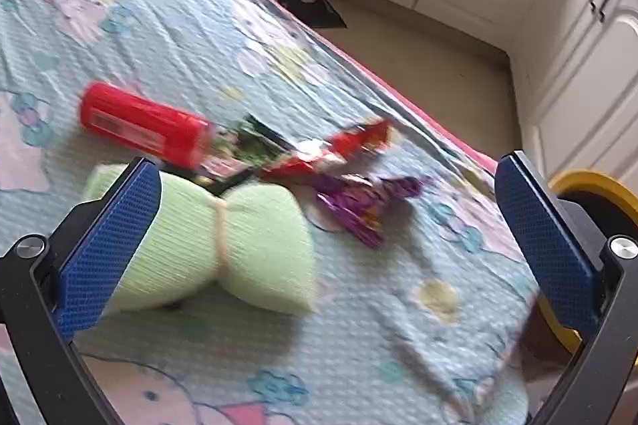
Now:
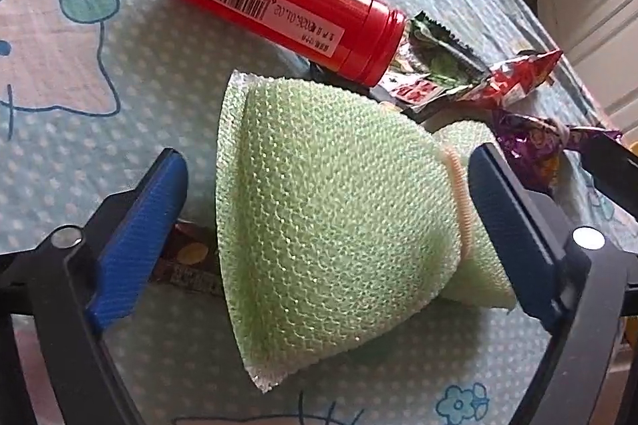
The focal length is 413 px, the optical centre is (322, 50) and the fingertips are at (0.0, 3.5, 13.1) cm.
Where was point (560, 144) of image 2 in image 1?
[376, 194]
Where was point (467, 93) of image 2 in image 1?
[267, 166]
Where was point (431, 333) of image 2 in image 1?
[243, 329]
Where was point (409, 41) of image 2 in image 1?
[234, 135]
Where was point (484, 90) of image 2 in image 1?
[287, 162]
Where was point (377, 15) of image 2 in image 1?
[187, 126]
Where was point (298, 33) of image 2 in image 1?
[144, 141]
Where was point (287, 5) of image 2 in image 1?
[134, 126]
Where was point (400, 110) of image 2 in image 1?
[207, 182]
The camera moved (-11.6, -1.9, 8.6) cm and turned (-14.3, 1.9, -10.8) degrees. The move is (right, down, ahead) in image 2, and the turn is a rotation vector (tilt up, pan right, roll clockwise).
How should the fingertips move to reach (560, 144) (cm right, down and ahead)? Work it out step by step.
Same point in image 1: (376, 194)
Lens distortion: too large to triangulate
Depth ≈ 19.7 cm
Right of the camera ≈ 13.2 cm
Down from the camera ≈ 5.2 cm
From the fingertips = (right, down, depth) - fingertips = (13.2, 5.2, 19.7) - (0.0, 3.5, 13.1) = (13.2, 1.7, 6.6) cm
Between the fingers? no
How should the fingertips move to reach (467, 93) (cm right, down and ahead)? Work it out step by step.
Same point in image 1: (267, 166)
Lens distortion: small
Corrected for the turn = (267, 166) rotated by (14.3, -1.9, 10.8) degrees = (244, 48)
Shift in x = 244 - 467 = -223 px
Pixels from centre = 244 - 322 = -78 px
Depth = (focal length · move right - pixels from centre · move ahead) / shift = (413 · (-11.6) - (-78) · 8.6) / (-223) = (-4790.8 - (-670.8)) / (-223) = -4120 / (-223) = 18.5 cm
Right of the camera ≈ 6.9 cm
Down from the camera ≈ 2.0 cm
From the fingertips = (right, down, depth) - fingertips = (6.9, 2.0, 18.5) - (0.0, 3.5, 13.1) = (6.9, -1.5, 5.4) cm
Between the fingers? no
